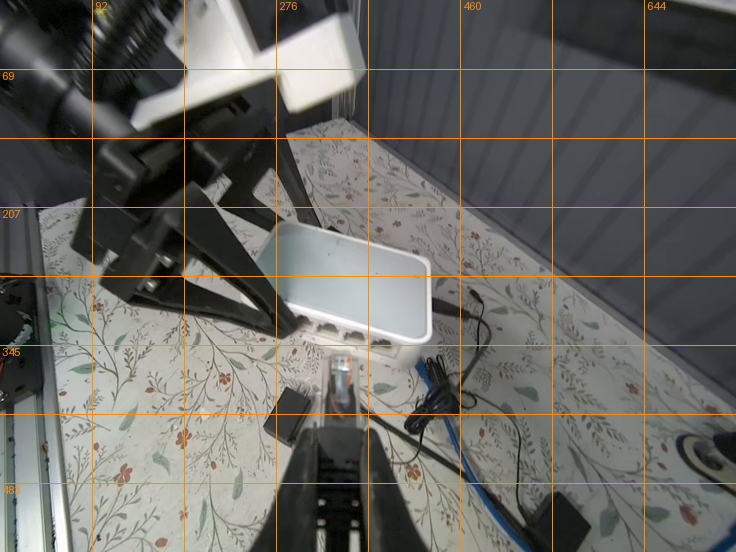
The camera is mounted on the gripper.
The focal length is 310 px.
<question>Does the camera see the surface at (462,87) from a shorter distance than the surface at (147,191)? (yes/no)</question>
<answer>no</answer>
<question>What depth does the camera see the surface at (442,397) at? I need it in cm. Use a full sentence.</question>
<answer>The distance from the camera to the surface at (442,397) comes out to 39.8 cm.</answer>
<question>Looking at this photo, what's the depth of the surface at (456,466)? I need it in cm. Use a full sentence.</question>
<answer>The range from the camera to the surface at (456,466) is 36.7 cm.</answer>
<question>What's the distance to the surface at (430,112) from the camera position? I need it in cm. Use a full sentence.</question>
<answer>Along the camera's viewing axis, the surface at (430,112) is 67.2 cm out.</answer>
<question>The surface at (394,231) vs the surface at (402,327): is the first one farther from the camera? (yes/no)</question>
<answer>yes</answer>
